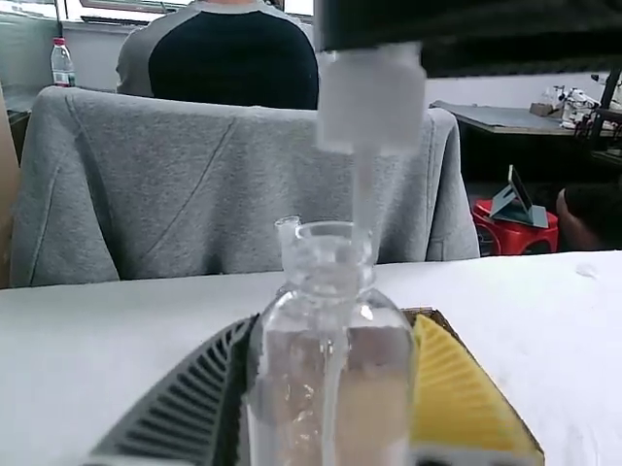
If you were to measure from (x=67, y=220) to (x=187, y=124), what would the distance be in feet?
0.549

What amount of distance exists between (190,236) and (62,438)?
0.787 feet

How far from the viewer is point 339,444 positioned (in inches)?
3.87

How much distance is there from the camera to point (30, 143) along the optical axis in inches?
17.45

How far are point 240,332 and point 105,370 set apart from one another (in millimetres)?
328

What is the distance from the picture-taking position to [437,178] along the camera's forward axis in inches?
21.25

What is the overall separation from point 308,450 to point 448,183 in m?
0.494

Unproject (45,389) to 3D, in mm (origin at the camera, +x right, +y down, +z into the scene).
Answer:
(-218, 126, 358)

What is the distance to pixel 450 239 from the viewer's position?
1.902 feet

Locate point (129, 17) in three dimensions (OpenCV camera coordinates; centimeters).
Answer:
(-74.3, -88.2, 179.1)

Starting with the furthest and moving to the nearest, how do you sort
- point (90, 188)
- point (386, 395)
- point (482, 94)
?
point (482, 94)
point (90, 188)
point (386, 395)

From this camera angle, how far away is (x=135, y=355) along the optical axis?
1.304 feet

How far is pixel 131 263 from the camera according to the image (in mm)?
515

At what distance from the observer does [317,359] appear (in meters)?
0.098

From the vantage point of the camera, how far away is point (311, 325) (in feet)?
0.326

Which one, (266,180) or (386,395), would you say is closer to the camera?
(386,395)

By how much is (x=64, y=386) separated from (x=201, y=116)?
0.275 m

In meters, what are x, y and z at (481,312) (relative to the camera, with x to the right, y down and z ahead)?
(0.178, 0.081, 0.463)

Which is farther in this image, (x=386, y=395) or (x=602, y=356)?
(x=602, y=356)

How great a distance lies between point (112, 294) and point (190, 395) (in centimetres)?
45.2

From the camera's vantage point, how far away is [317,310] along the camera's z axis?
0.100 m

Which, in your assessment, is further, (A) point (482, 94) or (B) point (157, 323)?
(A) point (482, 94)

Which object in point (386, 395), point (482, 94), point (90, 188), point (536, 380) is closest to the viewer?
point (386, 395)
